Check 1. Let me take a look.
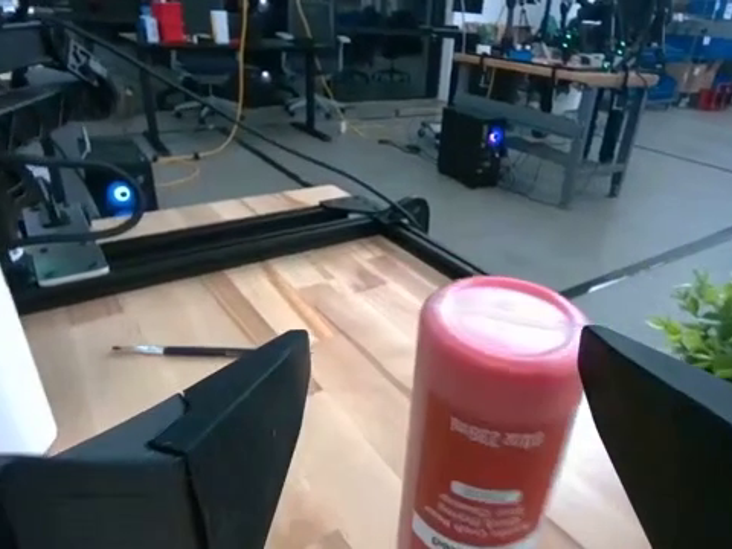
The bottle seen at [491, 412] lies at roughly 12.2 cm from the camera.
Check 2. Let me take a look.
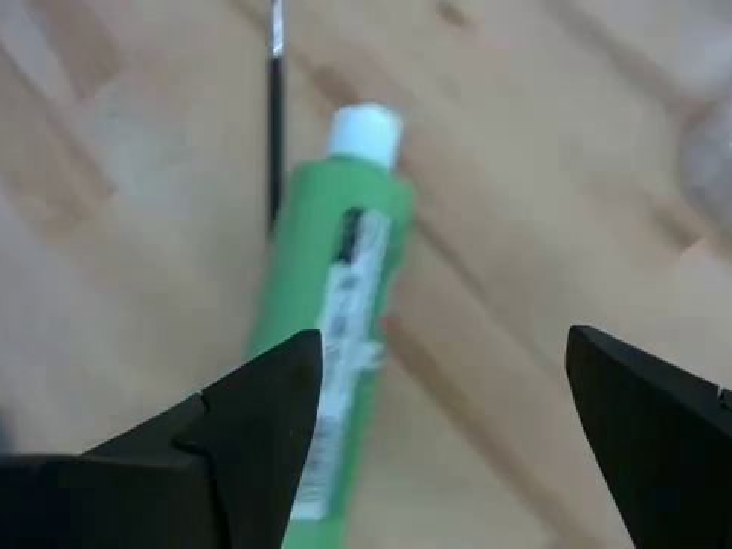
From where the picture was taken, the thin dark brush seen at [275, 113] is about 23.4 cm away.
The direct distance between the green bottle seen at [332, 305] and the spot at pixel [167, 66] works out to 15.9 cm.
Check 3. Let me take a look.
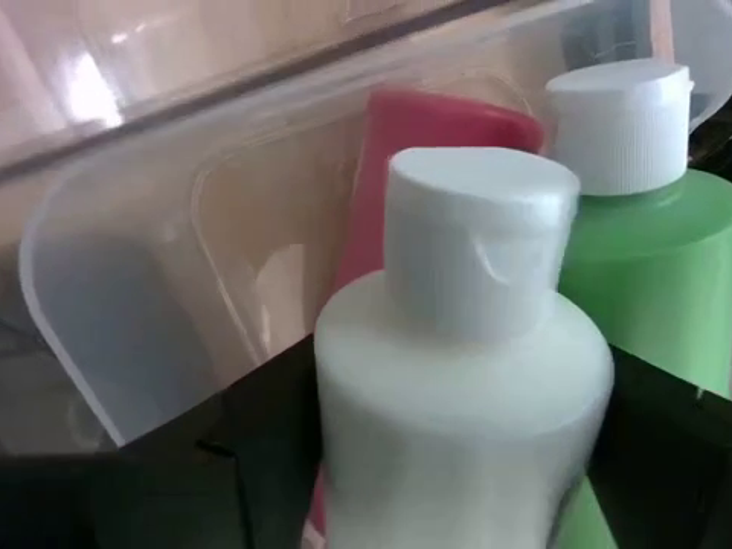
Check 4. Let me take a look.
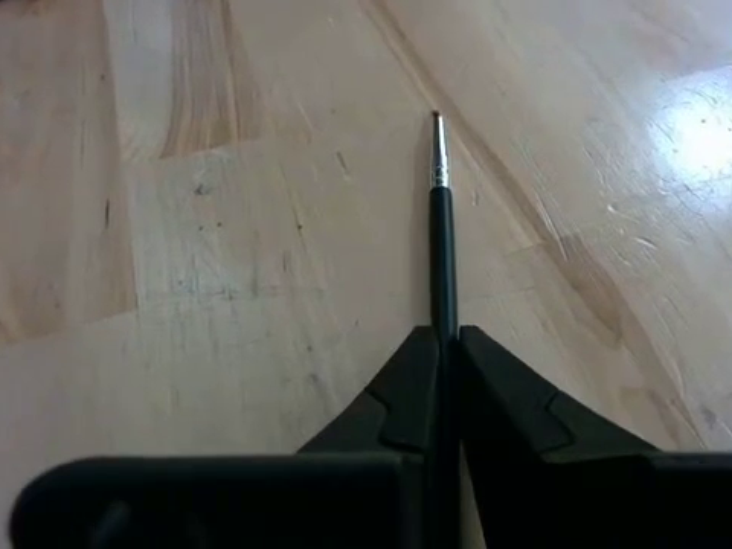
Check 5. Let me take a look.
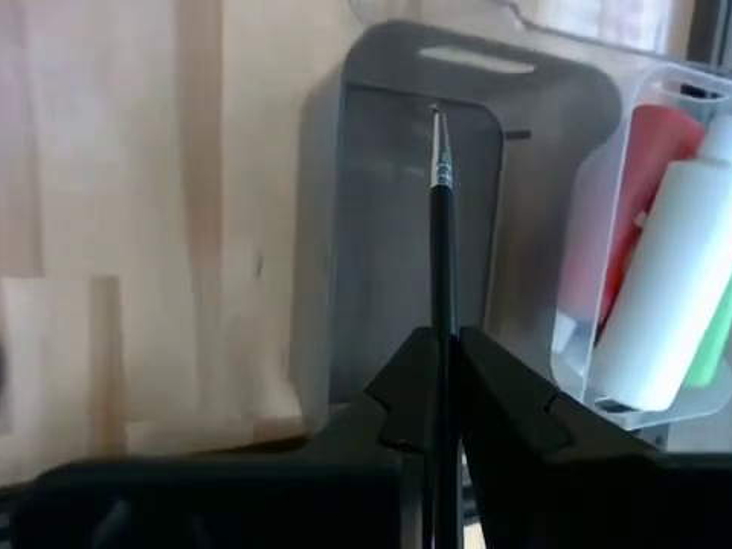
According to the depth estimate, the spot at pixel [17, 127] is 21.4 cm from the camera.
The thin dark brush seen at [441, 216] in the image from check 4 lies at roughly 11.6 cm from the camera.
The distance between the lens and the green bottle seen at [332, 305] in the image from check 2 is 16.8 cm.
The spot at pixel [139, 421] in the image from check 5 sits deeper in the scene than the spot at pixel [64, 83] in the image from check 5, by 4.0 cm.
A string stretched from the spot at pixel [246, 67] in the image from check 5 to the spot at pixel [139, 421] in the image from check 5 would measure 18.0 cm.
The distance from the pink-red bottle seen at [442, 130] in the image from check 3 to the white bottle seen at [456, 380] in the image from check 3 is 6.7 cm.
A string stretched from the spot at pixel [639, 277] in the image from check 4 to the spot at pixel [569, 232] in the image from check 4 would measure 1.9 cm.
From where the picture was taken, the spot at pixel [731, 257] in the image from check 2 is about 19.8 cm away.
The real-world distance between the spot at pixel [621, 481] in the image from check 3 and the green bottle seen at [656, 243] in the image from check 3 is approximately 4.4 cm.
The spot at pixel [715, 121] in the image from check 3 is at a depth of 17.0 cm.
